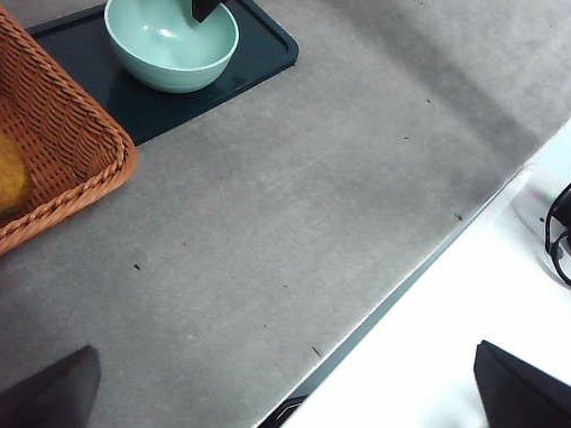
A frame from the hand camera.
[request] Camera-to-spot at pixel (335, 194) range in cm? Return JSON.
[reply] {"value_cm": 49.8}
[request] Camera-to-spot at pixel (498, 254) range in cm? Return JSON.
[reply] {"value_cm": 50.5}
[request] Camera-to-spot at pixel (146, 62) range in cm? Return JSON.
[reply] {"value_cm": 45.3}
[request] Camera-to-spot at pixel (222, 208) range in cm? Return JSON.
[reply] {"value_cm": 45.6}
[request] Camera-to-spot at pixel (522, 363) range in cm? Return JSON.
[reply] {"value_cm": 10.6}
